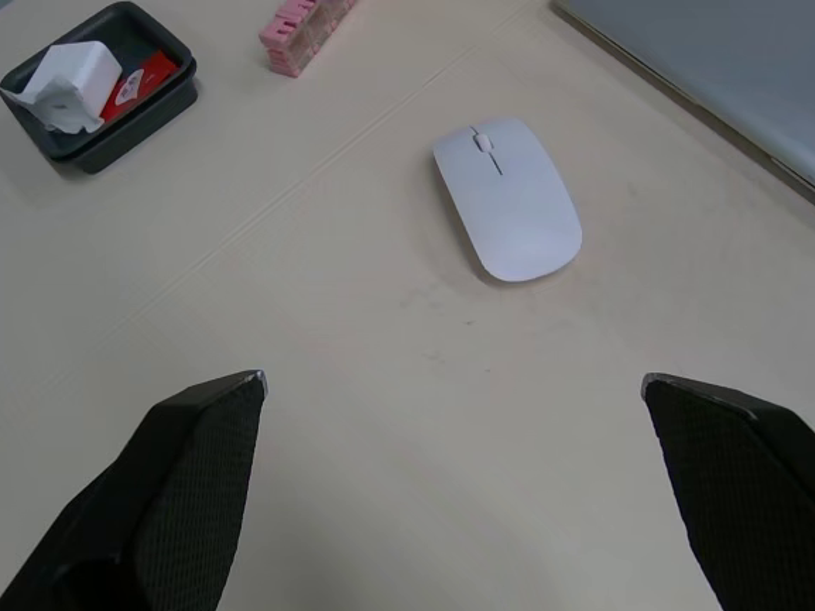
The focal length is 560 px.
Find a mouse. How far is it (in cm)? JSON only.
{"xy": [509, 198], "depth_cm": 29.2}
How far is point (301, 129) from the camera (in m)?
0.36
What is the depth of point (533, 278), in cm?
27.5
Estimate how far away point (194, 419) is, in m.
0.07
